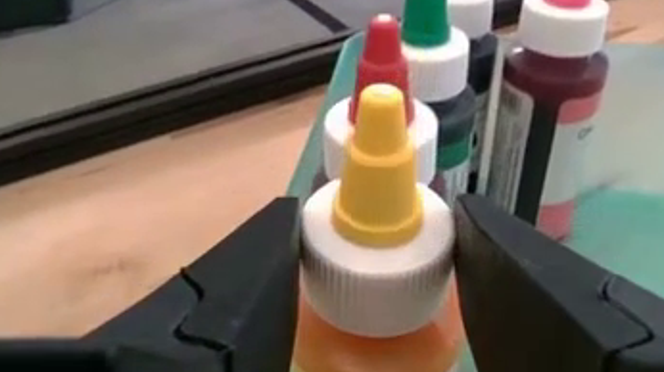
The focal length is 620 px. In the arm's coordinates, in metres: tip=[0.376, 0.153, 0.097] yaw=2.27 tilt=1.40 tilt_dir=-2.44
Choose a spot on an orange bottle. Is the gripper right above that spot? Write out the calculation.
Orange bottle: at (367, 315)
Going straight down, the gripper lands at: (381, 227)
Offset right in the picture ≈ -0.003 m
Offset up in the picture ≈ -0.014 m
Picture right, in the arm's axes = (cos(yaw), sin(yaw)) = (cos(2.27), sin(2.27)) = (-0.644, 0.765)
Picture up, in the arm's axes = (-sin(yaw), cos(yaw)) = (-0.765, -0.644)
Move = offset right · picture right + offset up · picture up = -0.003 · (-0.644, 0.765) + (-0.014) · (-0.765, -0.644) = (0.013, 0.007) m
New position = tip + move = (0.376, 0.153) + (0.013, 0.007) = (0.389, 0.160) m
Distance to move = √(0.013² + 0.007²) = 0.015 m
Lined up (within 0.02 m)? 0.015 < 0.02, so yes
